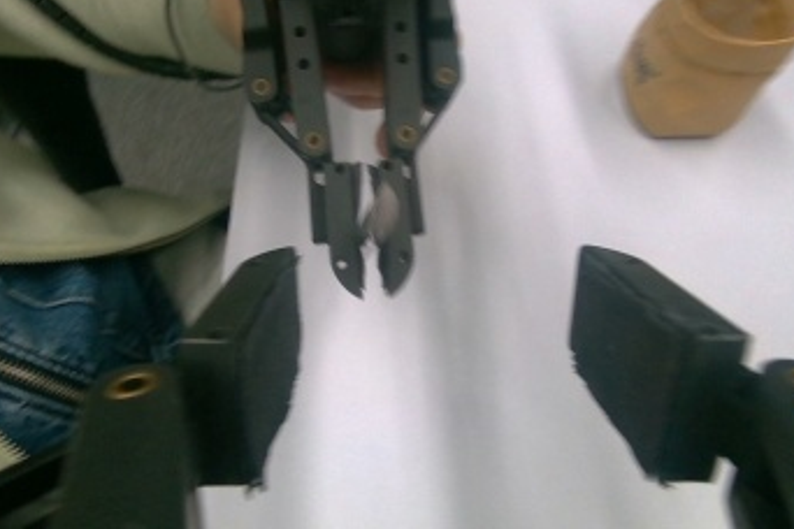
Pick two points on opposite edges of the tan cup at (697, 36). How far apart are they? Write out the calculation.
Actual size ≈ 6.9 cm
Edge pixels: (660, 5), (758, 87)
Size in the image = √((758 - 660)² + (87 - 5)²) = 128 px
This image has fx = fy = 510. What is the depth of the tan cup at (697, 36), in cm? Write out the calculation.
Depth = focal length × actual size / size in the image = 510 × 6.9 / 128 = 27.5 cm
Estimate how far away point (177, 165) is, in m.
1.114
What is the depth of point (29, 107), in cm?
41.4
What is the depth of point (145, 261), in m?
0.355
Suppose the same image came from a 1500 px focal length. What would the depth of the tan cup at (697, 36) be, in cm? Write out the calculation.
Depth = focal length × actual size / size in the image = 1500 × 6.9 / 128 = 80.9 cm
